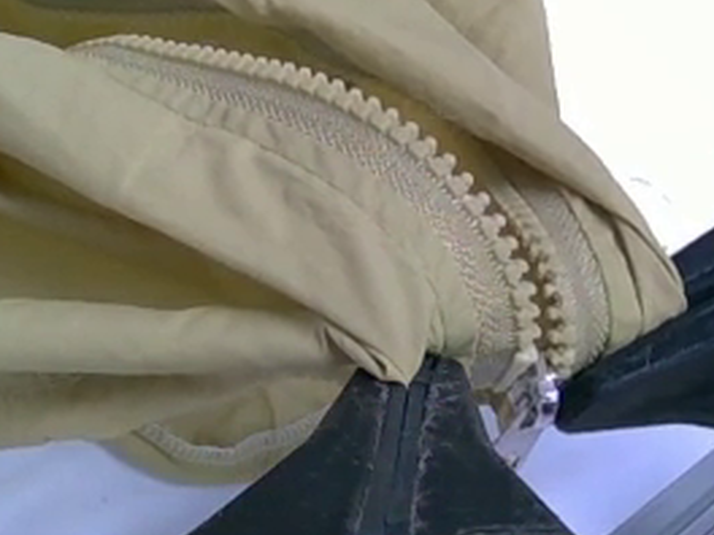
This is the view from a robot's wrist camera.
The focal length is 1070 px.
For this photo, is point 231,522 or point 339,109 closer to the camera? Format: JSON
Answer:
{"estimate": "point 231,522"}
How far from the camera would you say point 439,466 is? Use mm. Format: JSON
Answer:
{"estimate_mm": 102}
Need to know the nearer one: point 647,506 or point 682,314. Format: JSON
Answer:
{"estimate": "point 682,314"}
